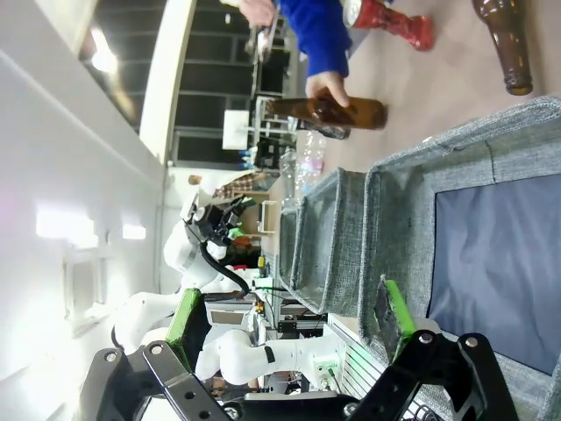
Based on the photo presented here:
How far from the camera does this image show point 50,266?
211.1 cm

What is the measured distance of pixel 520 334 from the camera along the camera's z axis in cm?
20.8

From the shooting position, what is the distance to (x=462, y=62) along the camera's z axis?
0.298 meters

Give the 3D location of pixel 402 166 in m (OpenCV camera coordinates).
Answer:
(0.135, -0.057, 0.337)

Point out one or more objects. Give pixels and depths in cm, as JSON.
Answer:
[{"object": "dented red can", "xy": [386, 17], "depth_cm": 32.2}, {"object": "grey basket", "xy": [456, 149], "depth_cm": 24.8}]

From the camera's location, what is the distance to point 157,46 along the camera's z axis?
538.1 cm

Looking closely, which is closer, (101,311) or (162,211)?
(101,311)

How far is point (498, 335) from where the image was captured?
235mm

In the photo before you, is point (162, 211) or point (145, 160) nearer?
point (145, 160)

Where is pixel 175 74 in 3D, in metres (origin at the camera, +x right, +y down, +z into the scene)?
(-2.020, -2.717, 5.495)

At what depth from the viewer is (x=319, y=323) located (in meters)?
2.340

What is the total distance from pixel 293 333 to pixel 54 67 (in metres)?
2.816

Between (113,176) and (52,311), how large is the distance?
6.326 ft

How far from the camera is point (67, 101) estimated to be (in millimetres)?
2216

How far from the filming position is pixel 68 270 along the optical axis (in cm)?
240.6

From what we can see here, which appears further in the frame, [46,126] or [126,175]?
[126,175]

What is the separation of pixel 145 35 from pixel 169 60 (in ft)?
2.462

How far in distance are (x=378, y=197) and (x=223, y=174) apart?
5.807 metres
